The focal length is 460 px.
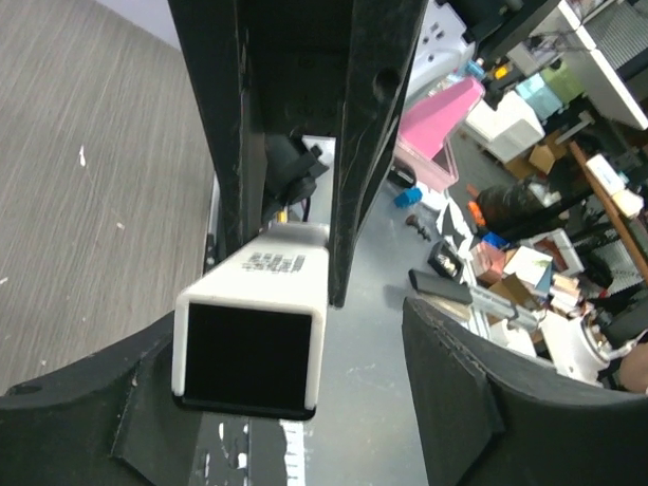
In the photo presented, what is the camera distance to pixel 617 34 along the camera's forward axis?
409.0cm

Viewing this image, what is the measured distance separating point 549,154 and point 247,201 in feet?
16.38

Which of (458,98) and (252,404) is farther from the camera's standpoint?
(458,98)

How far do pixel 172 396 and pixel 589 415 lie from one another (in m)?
0.08

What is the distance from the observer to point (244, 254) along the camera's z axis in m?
0.13

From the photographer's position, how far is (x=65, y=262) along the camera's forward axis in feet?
1.35

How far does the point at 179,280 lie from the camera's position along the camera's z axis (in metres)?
0.48

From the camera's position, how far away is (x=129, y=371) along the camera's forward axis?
0.266ft

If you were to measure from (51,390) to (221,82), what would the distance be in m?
0.10

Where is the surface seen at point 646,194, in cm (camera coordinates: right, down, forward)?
(255.1, -38.0, 362.2)

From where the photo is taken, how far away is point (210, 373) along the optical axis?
89 mm

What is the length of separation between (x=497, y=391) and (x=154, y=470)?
0.223 feet

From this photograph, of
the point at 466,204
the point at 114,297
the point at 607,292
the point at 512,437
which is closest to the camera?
the point at 512,437

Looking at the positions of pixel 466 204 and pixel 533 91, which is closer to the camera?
pixel 466 204

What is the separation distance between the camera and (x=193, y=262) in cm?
50.8

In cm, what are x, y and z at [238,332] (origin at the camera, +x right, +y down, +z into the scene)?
(-1.7, 1.7, 8.8)

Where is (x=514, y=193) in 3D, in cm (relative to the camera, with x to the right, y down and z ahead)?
(132.6, -34.2, 319.5)

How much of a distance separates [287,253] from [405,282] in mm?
646

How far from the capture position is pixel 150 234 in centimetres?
49.1

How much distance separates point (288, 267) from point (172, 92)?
0.59m

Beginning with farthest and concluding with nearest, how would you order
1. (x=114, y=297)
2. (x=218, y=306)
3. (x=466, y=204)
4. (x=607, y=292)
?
(x=607, y=292), (x=466, y=204), (x=114, y=297), (x=218, y=306)

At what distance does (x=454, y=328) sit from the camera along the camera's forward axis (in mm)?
107

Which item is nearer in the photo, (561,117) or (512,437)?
(512,437)
